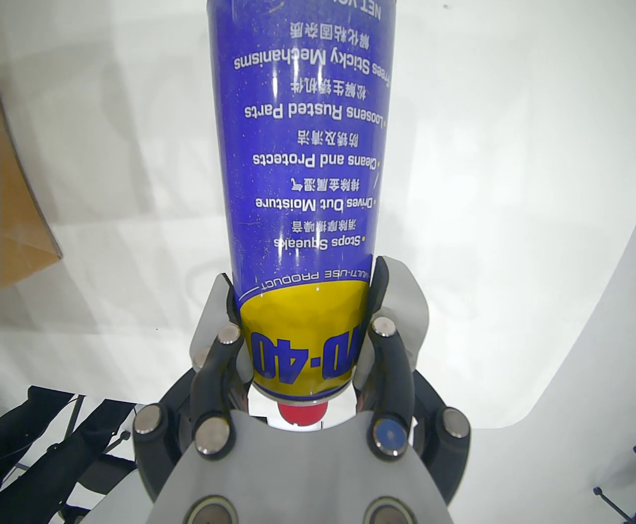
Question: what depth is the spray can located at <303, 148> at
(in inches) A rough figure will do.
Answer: 3 in

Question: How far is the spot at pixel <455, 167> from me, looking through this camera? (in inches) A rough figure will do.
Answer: 6 in

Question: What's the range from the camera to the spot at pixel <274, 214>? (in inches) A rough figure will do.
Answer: 3 in

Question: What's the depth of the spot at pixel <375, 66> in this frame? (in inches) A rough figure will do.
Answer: 3 in

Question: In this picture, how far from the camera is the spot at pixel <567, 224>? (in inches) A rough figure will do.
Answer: 6 in

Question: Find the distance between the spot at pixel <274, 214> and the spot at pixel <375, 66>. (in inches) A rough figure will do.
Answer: 2 in

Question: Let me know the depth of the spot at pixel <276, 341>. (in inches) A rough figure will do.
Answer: 4 in

